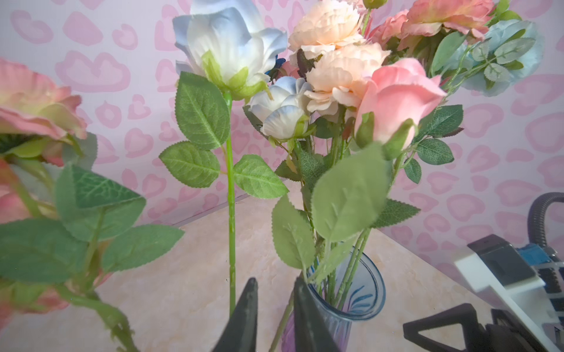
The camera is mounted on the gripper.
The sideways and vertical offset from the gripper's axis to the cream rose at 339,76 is 56 mm right and 84 mm up.
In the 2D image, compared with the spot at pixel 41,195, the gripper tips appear lower.
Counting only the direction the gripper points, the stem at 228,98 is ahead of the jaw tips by 102 mm.
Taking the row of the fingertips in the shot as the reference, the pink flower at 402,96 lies above it.
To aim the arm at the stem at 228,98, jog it 34 mm left and 69 mm up.
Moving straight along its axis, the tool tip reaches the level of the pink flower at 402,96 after 65 mm.
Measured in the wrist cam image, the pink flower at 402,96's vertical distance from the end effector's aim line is 75 mm up.
